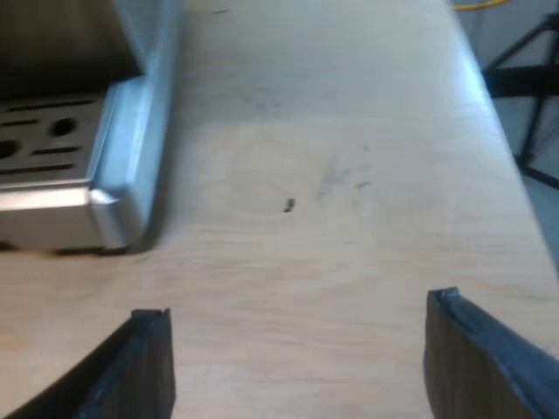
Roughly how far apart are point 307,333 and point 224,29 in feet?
1.092

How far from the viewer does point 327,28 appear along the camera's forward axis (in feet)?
1.664

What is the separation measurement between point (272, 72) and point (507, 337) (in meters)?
0.415

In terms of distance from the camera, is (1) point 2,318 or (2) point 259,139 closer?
(1) point 2,318

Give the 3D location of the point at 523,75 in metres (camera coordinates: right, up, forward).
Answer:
(0.650, 0.396, 1.481)

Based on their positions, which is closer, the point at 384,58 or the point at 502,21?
the point at 384,58

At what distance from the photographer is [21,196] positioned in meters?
0.333

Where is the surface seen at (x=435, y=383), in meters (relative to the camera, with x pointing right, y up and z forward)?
(0.031, -0.034, 0.111)

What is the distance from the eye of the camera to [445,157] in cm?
39.4

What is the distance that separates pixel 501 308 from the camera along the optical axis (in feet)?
1.041

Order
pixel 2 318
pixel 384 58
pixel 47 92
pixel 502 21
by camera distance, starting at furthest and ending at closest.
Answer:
pixel 502 21
pixel 384 58
pixel 47 92
pixel 2 318

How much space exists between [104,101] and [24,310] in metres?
0.152

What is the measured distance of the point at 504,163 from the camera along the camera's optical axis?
385 millimetres

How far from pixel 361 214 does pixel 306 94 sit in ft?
0.446

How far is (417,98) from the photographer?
17.16 inches

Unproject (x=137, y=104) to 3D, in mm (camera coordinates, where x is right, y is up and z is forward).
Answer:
(-107, 82, 382)

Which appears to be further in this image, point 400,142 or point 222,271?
point 400,142

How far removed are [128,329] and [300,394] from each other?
21.5 centimetres

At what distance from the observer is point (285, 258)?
353mm

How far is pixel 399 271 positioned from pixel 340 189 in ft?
0.259

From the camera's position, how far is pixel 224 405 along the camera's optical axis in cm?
29.8

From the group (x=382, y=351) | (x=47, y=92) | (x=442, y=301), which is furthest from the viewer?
(x=47, y=92)

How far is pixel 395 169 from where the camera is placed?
0.392 meters
